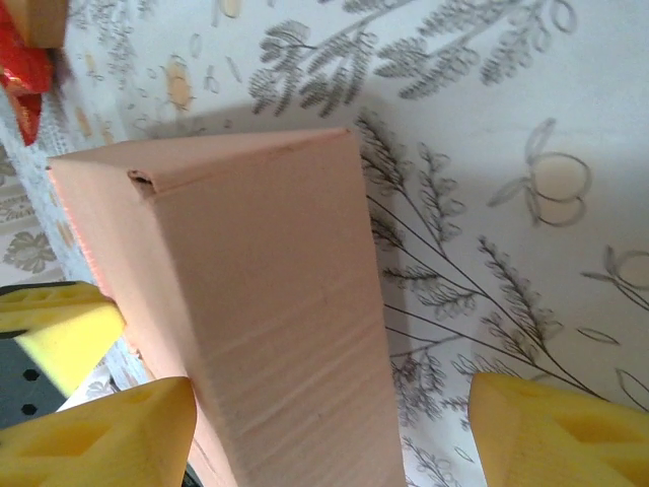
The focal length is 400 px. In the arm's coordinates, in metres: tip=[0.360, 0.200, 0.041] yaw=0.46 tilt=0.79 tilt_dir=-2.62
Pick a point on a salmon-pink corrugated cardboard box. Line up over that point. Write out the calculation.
Salmon-pink corrugated cardboard box: at (274, 304)
Spot straight below the gripper: (332, 394)
Gap right in the picture ≈ -0.008 m
Gap up in the picture ≈ 0.026 m
Picture right, in the arm's axes = (cos(yaw), sin(yaw)) = (cos(0.46), sin(0.46)) = (0.896, 0.444)
Picture up, in the arm's axes = (-sin(yaw), cos(yaw)) = (-0.444, 0.896)
Move = gap right * picture right + gap up * picture up = -0.008 * (0.896, 0.444) + 0.026 * (-0.444, 0.896) = (-0.019, 0.020) m
New position = tip + move = (0.360, 0.200) + (-0.019, 0.020) = (0.341, 0.220) m
Distance to move = sqrt((-0.019)^2 + 0.020^2) = 0.028 m
Lined up to begin with (within 0.02 m)? 0.028 >= 0.02, so no
